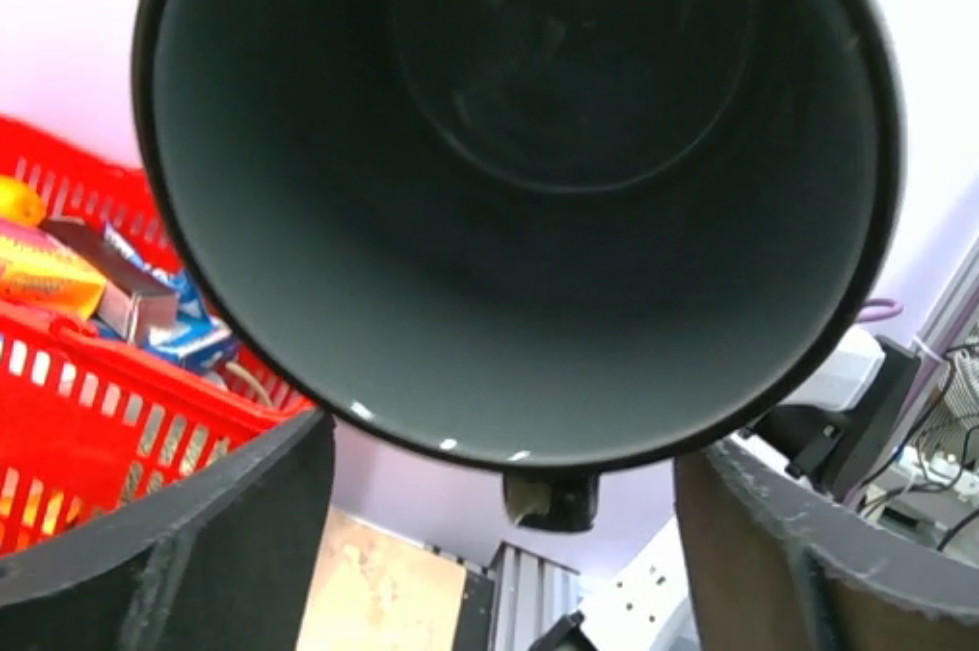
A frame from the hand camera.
Robot, is the mug @ <530, 145> under 3 cm from your finger tips? True or false? false
